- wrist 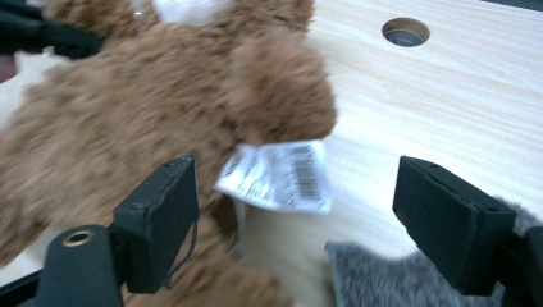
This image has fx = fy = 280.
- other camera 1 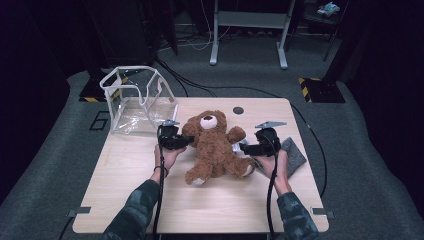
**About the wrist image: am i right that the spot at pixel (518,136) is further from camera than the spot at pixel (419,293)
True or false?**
True

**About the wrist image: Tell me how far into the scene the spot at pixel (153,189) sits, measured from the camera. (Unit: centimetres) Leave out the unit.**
7.4

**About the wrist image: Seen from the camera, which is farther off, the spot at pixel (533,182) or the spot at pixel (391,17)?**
spot at pixel (391,17)

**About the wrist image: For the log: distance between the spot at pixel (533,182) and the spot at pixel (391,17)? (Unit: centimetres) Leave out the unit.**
21.8

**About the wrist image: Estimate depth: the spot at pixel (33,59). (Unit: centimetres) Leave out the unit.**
34.2

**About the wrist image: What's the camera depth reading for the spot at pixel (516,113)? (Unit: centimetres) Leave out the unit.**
24.0

